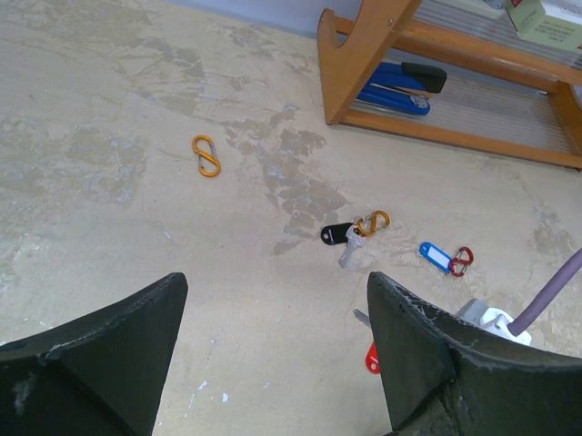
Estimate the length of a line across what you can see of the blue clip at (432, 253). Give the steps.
Actual size ~ 4.2 cm
Opposite edges: (421, 245), (448, 265)
Size in the image = sqrt((448 - 421)**2 + (265 - 245)**2) = 34 px
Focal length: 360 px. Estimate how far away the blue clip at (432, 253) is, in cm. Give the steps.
Distance = focal length * actual size / size in the image = 360 * 4.2 / 34 = 44.5 cm
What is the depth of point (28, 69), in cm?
36.1
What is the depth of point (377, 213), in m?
0.429
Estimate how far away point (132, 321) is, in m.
0.096
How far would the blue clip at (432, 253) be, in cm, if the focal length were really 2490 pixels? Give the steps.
Distance = focal length * actual size / size in the image = 2490 * 4.2 / 34 = 307.6 cm
